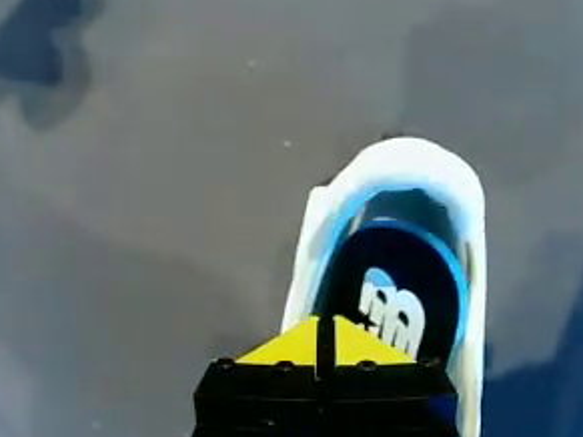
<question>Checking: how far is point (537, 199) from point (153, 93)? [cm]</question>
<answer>25.7 centimetres</answer>
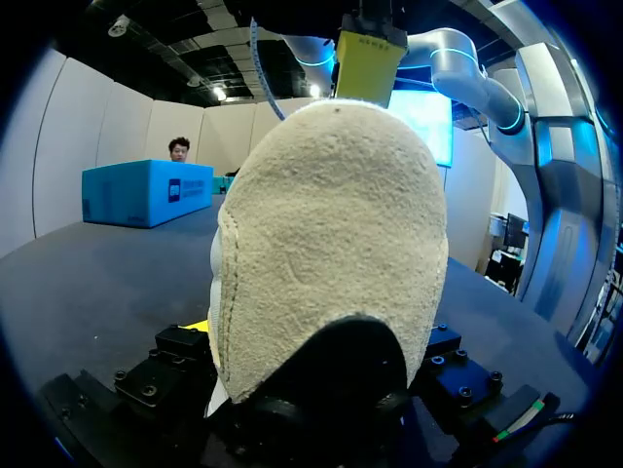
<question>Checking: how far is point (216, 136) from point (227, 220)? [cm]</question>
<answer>288.0 centimetres</answer>
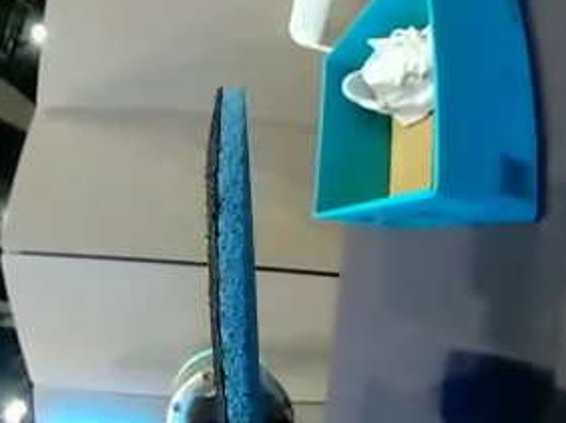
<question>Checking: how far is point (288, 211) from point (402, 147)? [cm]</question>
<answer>109.0 centimetres</answer>
